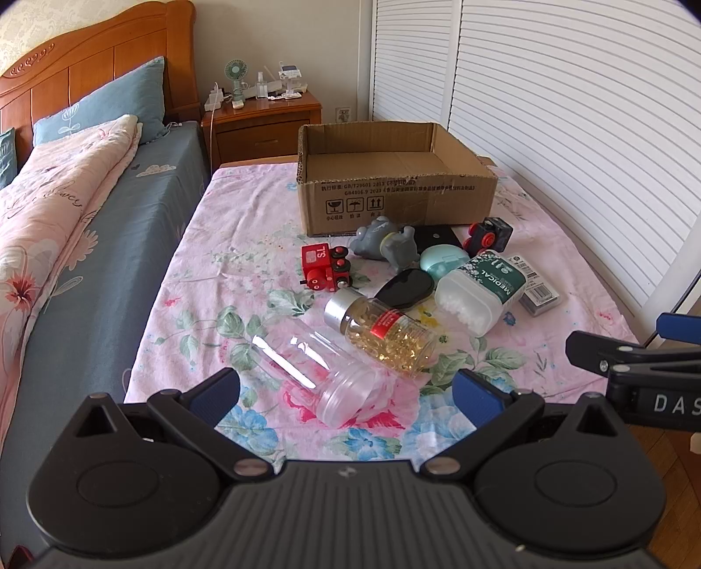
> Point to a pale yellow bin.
not in view
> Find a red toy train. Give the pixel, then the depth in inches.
column 327, row 267, 12.8 in
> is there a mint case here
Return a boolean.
true
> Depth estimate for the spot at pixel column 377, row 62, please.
about 50.2 in
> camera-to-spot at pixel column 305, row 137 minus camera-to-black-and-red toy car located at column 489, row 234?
about 6.9 in
